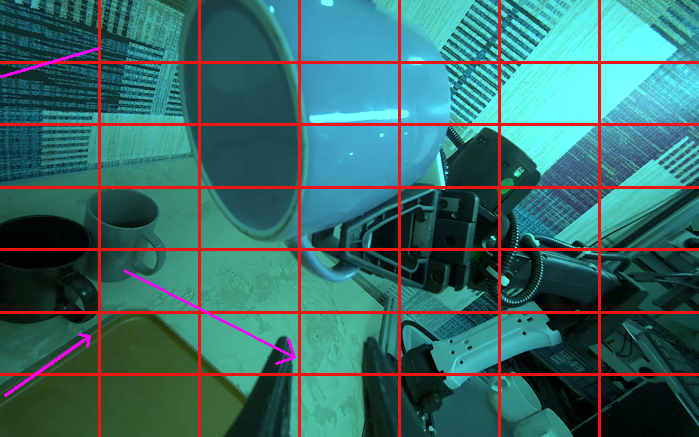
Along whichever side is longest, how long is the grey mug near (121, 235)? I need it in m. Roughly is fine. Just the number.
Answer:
0.14
